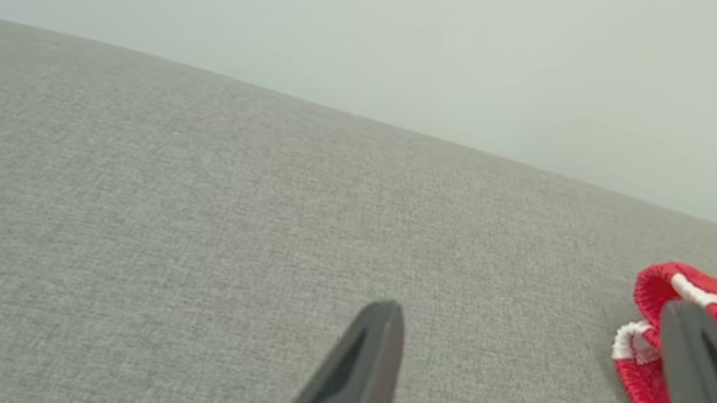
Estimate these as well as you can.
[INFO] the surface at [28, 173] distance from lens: 27 centimeters
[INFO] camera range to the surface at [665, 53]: 50 centimeters
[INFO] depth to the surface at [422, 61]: 53 centimeters
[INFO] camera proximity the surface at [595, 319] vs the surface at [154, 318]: the surface at [154, 318]
